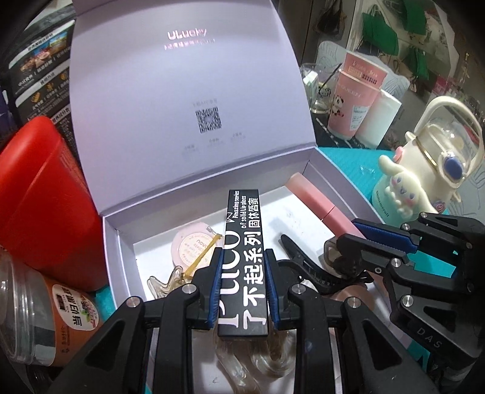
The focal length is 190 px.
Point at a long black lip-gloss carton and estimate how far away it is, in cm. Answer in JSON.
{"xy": [243, 304], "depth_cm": 8.6}
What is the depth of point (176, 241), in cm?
16.2
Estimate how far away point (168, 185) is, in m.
0.137
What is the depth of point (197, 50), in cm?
11.3
